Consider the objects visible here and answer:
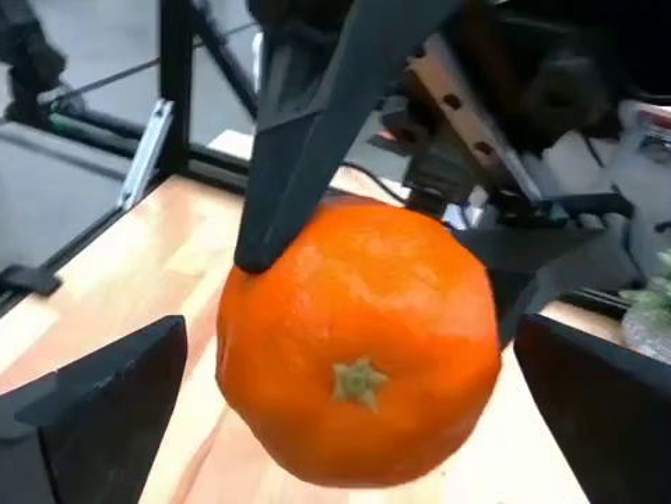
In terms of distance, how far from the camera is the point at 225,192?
637mm

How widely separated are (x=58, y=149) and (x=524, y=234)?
2456 mm

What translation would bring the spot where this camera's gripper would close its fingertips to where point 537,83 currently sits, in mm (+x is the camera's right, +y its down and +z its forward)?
(53, -67, 21)

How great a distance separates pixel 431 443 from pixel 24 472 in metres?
0.068

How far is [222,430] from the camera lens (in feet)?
1.194

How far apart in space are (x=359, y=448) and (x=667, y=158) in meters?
4.341

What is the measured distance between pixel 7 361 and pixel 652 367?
442 millimetres

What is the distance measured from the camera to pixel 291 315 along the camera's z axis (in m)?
0.083

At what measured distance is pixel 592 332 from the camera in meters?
0.574

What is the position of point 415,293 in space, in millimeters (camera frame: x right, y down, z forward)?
(14, 8, 83)

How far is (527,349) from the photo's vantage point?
10.5 centimetres

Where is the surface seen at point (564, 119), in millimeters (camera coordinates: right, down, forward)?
(66, -38, 135)

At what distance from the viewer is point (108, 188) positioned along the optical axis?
77.30 inches

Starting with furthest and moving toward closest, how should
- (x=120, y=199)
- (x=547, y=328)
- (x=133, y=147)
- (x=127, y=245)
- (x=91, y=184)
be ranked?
(x=91, y=184)
(x=133, y=147)
(x=120, y=199)
(x=127, y=245)
(x=547, y=328)

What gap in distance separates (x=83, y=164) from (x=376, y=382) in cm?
236.1

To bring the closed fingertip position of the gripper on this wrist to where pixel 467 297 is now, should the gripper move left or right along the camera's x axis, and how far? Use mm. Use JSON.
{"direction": "right", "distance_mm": 22}

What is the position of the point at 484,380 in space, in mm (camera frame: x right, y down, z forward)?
(29, 25, 89)

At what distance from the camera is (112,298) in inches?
17.38

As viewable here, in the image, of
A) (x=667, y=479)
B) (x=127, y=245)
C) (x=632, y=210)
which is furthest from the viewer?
(x=127, y=245)

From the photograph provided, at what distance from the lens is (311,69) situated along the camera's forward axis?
0.113 meters

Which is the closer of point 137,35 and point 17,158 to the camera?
point 17,158

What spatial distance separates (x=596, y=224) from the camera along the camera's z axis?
16.0 centimetres

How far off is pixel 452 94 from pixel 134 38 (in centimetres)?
381.8

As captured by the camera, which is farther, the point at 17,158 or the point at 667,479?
the point at 17,158

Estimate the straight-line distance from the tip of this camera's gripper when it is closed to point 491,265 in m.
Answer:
0.068

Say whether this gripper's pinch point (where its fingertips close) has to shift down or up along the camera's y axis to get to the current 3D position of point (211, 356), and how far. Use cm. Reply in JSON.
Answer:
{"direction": "down", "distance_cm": 7.9}

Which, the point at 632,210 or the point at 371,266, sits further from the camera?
the point at 632,210
